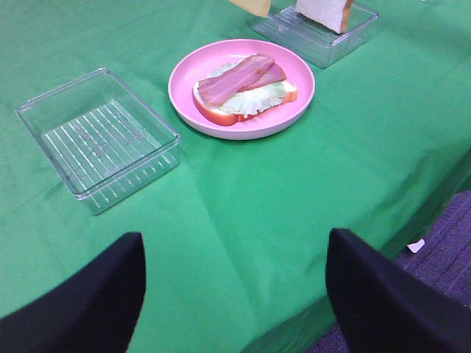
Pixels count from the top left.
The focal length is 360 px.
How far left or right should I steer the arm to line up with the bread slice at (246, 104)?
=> Right: 0.9 in
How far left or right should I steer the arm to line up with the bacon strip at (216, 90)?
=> Left: 0.7 in
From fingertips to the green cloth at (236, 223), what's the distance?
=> 11.4 in
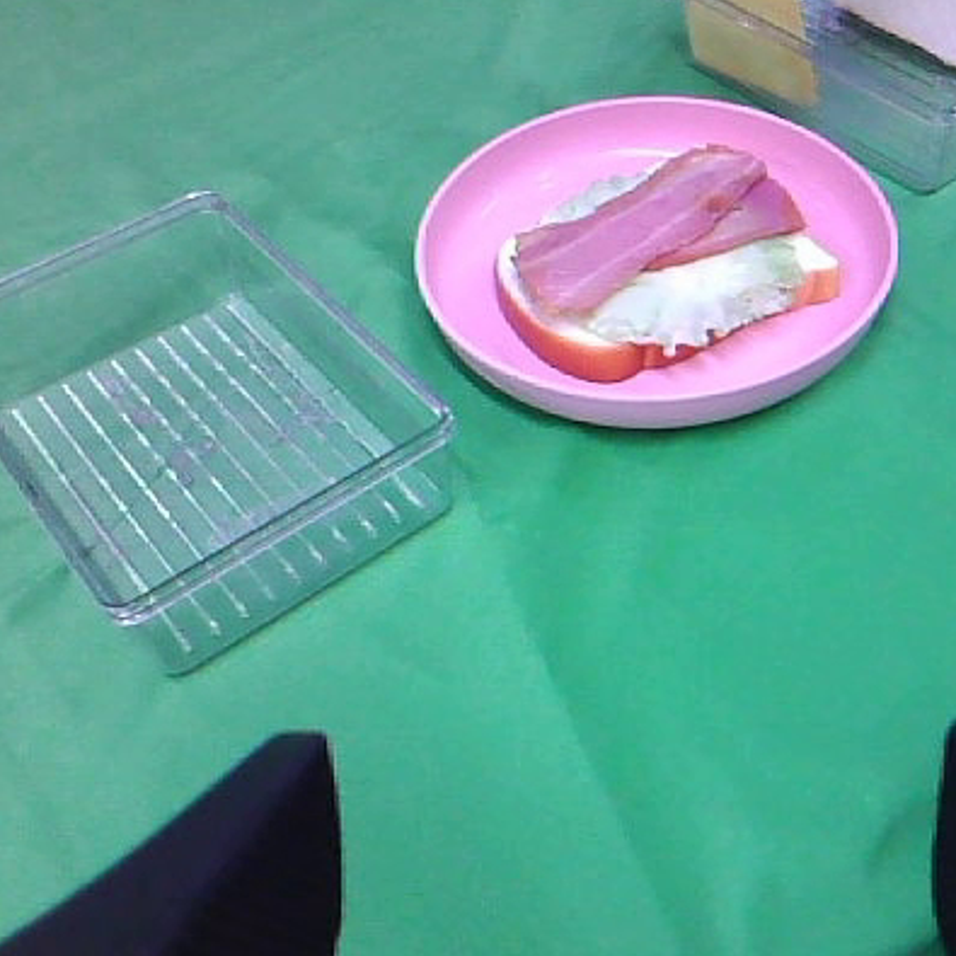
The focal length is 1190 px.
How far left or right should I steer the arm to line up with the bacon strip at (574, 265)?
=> Left: 0.7 in
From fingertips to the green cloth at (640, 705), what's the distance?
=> 11.4 in
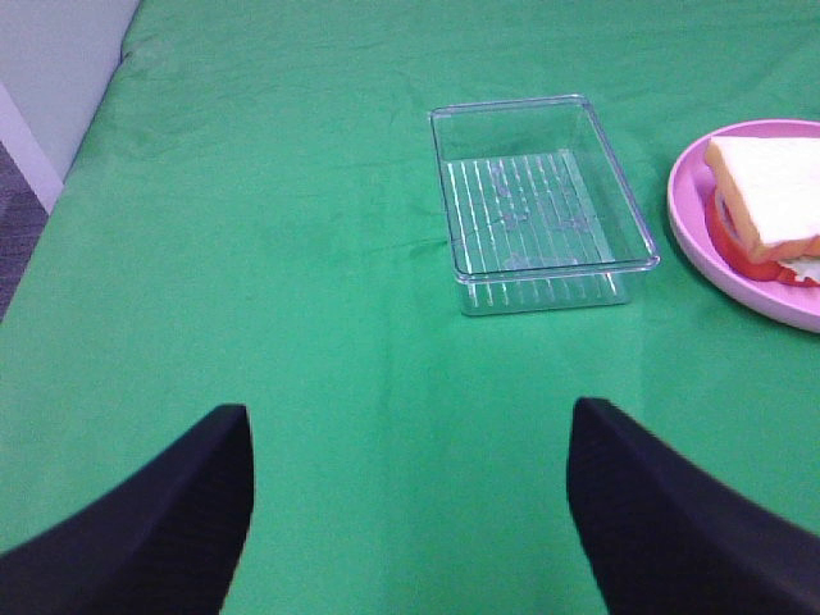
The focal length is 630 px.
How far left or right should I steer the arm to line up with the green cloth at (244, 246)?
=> Left: 4.8 in
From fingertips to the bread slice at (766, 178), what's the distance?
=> 16.5 in
